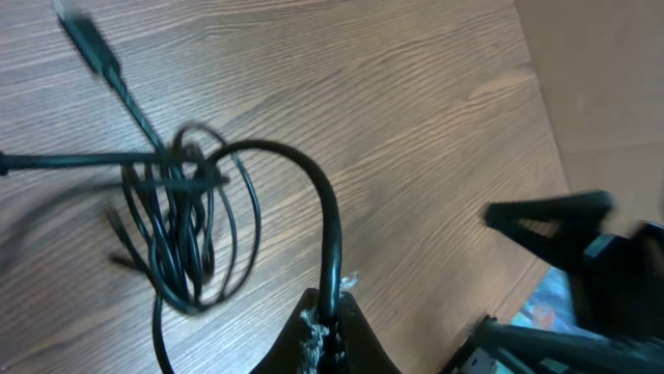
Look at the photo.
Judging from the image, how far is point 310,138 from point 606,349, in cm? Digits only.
34.6
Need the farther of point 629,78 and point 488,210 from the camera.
point 629,78
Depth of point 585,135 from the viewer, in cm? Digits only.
72.8
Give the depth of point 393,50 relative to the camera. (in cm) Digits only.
51.3
